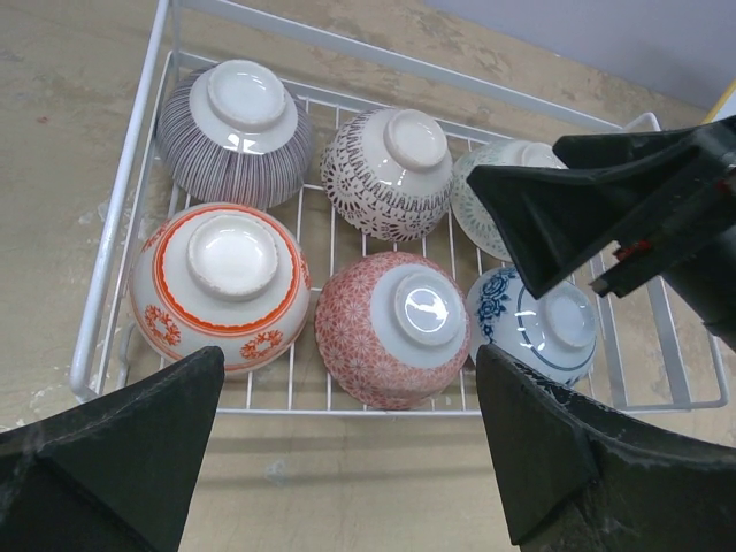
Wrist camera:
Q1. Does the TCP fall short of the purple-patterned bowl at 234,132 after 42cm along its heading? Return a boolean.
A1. false

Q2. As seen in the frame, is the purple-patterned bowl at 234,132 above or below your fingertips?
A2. above

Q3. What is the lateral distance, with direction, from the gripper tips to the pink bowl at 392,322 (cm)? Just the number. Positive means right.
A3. +2.0

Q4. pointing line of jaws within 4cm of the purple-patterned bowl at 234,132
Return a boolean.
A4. false

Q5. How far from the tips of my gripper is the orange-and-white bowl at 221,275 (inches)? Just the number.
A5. 4.8

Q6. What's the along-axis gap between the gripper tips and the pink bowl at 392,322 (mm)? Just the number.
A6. 85

